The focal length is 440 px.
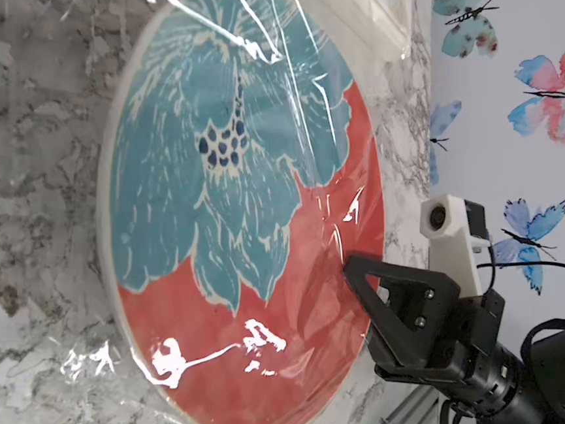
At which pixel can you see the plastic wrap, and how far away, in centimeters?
(178, 358), 17.9 centimeters

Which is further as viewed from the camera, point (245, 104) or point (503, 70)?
point (503, 70)

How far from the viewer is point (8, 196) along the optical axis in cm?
18.1

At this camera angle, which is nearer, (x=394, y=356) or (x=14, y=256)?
(x=14, y=256)

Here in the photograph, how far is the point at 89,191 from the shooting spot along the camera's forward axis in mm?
210

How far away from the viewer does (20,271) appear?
184 mm

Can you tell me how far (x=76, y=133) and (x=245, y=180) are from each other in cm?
7.8

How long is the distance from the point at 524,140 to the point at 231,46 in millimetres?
654

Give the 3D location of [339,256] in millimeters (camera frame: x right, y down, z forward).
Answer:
(38, 27, 282)

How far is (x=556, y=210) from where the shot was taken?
67.4cm

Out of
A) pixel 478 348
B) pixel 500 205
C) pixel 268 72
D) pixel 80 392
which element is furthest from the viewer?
pixel 500 205

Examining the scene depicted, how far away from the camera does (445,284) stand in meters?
0.29

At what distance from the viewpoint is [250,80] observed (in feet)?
0.73

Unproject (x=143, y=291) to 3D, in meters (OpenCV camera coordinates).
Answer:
(-0.050, 0.027, 0.164)

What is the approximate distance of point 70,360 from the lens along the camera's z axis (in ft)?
0.66

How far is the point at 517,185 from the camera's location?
2.318 ft

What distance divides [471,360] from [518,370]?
60 millimetres

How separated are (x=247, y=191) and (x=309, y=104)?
2.79 inches
